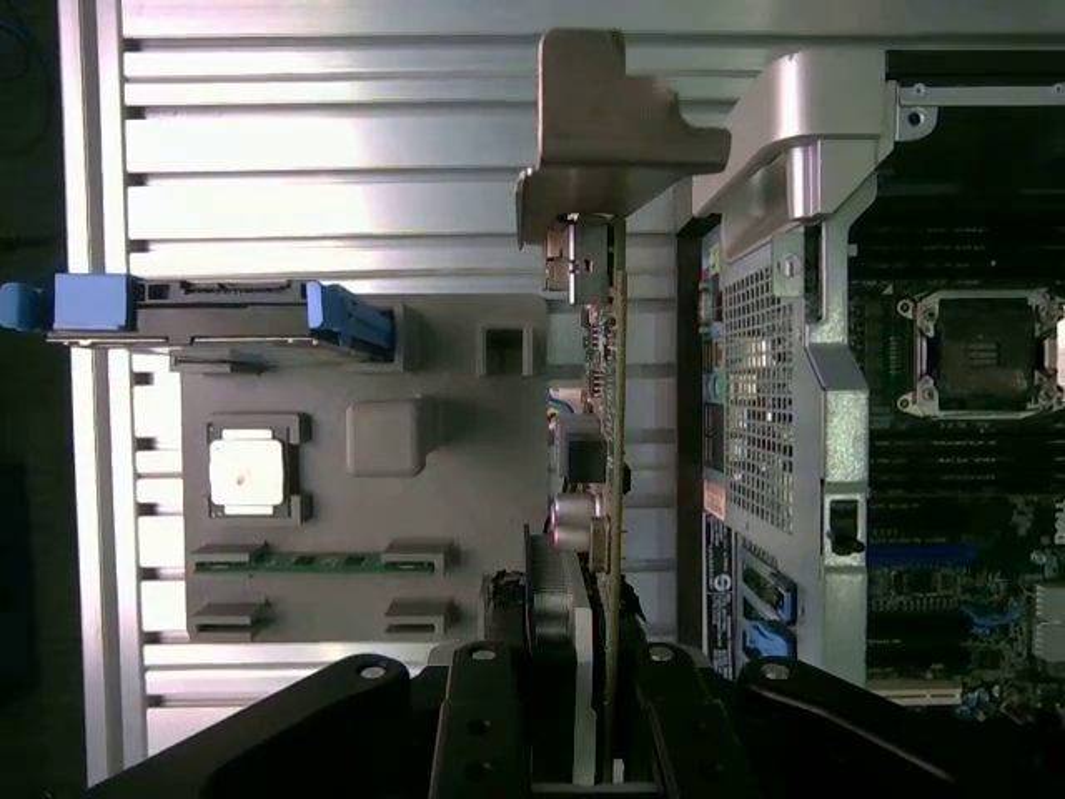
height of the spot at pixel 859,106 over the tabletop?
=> 15.7 cm.
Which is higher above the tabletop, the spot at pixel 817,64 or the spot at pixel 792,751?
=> The spot at pixel 792,751.
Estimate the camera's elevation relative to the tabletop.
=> 38.9 cm.
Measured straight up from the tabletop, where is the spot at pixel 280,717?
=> 30.5 cm.
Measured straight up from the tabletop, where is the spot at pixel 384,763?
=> 29.3 cm.
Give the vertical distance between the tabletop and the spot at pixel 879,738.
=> 30.4 cm.
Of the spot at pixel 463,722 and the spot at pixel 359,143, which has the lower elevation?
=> The spot at pixel 359,143.
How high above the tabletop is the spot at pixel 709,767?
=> 31.4 cm.
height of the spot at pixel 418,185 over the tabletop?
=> 0.0 cm.
